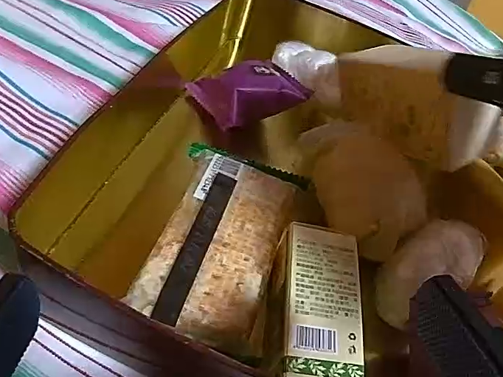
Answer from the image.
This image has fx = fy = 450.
In this photo, the way the gold rectangular metal tin near (89,167) must go, left or right, to reach the barcode is right.
From the camera's view, relative to the purple foil packet, the gold rectangular metal tin near (89,167) is on the left.
depth from camera, the barcode vs the purple foil packet: closer
The purple foil packet is the target; the vertical direction the gold rectangular metal tin near (89,167) needs to travel in the image is up.
